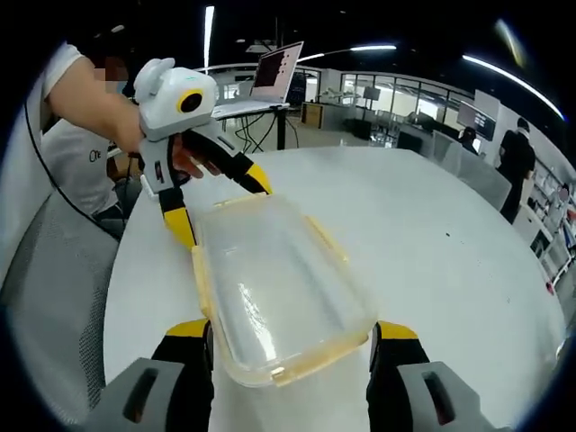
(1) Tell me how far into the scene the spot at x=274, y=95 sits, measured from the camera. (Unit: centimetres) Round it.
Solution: 53 cm.
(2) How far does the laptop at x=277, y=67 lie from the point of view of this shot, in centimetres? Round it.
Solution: 49 cm.
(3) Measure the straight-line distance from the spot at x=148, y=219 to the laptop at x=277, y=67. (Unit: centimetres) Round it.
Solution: 63 cm.
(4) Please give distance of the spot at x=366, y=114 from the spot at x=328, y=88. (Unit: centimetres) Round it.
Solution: 138 cm.
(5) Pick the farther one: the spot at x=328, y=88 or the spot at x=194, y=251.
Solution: The spot at x=328, y=88.
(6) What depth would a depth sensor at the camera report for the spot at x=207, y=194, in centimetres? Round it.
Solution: 36 cm.
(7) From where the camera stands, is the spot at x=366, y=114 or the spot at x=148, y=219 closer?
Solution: The spot at x=148, y=219.
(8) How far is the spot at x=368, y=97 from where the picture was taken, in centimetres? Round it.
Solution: 341 cm.
